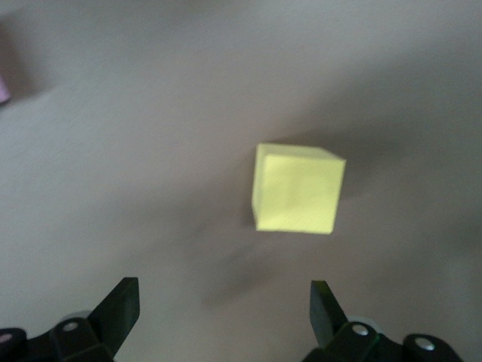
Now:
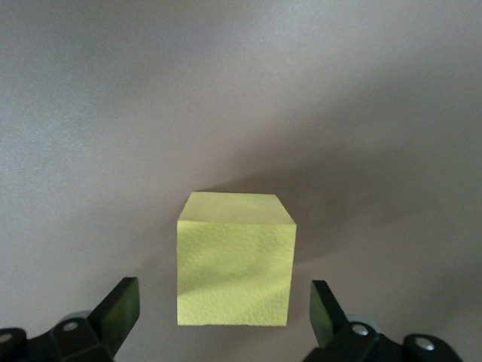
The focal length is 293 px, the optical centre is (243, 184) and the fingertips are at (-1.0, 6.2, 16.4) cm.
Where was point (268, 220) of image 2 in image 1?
[324, 157]
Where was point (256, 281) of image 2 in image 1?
[311, 204]
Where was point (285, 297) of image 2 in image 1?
[331, 216]
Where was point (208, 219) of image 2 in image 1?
[283, 154]
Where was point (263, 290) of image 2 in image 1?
[315, 211]
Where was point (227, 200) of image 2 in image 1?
[289, 147]
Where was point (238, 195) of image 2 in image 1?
[295, 146]
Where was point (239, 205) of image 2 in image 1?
[299, 149]
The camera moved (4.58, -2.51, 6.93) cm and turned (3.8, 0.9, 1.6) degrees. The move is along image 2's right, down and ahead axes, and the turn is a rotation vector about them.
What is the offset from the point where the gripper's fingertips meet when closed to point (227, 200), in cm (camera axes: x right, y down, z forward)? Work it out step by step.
Match in image 1: (289, 147)
Lens distortion: small
Corrected for the turn = (289, 147) rotated by (-3.8, -0.9, -1.6) degrees = (283, 165)
Parallax in x = 283 - 227 = 56 px
Pixels from centre = 283 - 243 = 40 px
Depth = (focal length * move right - pixels from centre * move ahead) / parallax = (293 * 4.58 - 40 * 6.93) / 56 = (1341.94 - 277.2) / 56 = 1064.74 / 56 = 19.0 cm
Right of the camera = (x - centre x) * depth / focal length = (227 - 243) * 19.0 / 293 = -1.0 cm
Down from the camera = (y - centre y) * depth / focal length = (200 - 184) * 19.0 / 293 = 1.0 cm
From the fingertips = (right, down, depth) - fingertips = (-1.0, 1.0, 19.0) - (-1.0, 6.2, 16.4) = (0.0, -5.2, 2.6) cm
Between the fingers? no
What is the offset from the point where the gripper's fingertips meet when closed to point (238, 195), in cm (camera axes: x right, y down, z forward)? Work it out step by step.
Match in image 1: (295, 146)
Lens distortion: small
Corrected for the turn = (295, 146) rotated by (-3.8, -0.9, -1.6) degrees = (289, 164)
Parallax in x = 289 - 238 = 51 px
Pixels from centre = 289 - 243 = 46 px
Depth = (focal length * move right - pixels from centre * move ahead) / parallax = (293 * 4.58 - 46 * 6.93) / 51 = (1341.94 - 318.78) / 51 = 1023.16 / 51 = 20.1 cm
Right of the camera = (x - centre x) * depth / focal length = (238 - 243) * 20.1 / 293 = -0.3 cm
Down from the camera = (y - centre y) * depth / focal length = (195 - 184) * 20.1 / 293 = 0.8 cm
From the fingertips = (right, down, depth) - fingertips = (-0.3, 0.8, 20.1) - (-1.0, 6.2, 16.4) = (0.7, -5.4, 3.7) cm
Between the fingers? no
